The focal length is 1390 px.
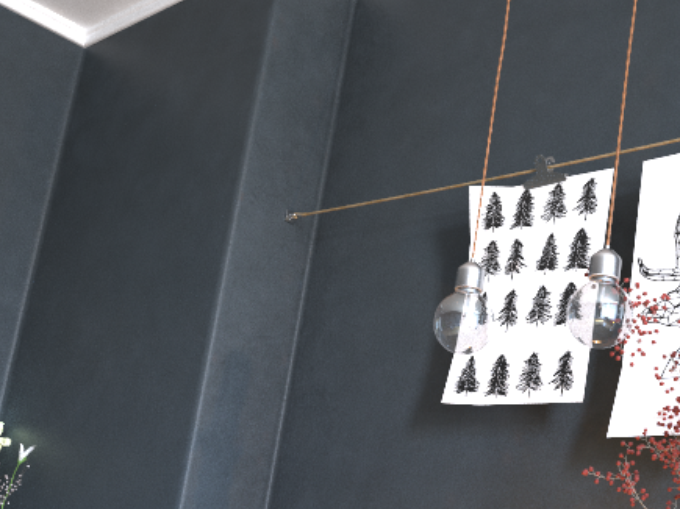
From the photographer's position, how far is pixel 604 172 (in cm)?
326

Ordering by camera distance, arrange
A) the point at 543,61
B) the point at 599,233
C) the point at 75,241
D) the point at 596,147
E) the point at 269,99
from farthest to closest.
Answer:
1. the point at 75,241
2. the point at 269,99
3. the point at 543,61
4. the point at 596,147
5. the point at 599,233

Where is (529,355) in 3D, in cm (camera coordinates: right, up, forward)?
(43, -23, 323)

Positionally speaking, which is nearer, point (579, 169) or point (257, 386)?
point (579, 169)

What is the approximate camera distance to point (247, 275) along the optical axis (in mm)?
3929

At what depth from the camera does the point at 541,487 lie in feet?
10.5

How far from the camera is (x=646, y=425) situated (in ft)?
9.53

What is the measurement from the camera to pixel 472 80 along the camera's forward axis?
386cm

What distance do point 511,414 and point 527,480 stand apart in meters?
0.18

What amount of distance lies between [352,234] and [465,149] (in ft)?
1.41

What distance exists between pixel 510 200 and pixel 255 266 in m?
0.84

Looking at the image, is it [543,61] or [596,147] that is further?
[543,61]

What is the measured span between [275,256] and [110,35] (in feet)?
4.35

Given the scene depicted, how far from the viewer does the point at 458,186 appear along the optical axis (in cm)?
359

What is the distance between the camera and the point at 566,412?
3.22 metres

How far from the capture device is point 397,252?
3831mm

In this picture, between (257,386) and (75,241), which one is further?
(75,241)

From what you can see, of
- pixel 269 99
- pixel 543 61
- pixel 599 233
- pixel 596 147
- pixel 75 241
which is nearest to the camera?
pixel 599 233

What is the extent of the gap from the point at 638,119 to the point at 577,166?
0.18 metres

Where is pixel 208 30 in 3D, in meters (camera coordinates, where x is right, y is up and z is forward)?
(-0.42, 0.71, 4.39)

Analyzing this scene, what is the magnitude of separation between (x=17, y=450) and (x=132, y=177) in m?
0.96

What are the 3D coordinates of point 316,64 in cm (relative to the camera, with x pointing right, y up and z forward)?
(-7, 57, 424)

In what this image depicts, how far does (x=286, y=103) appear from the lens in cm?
413
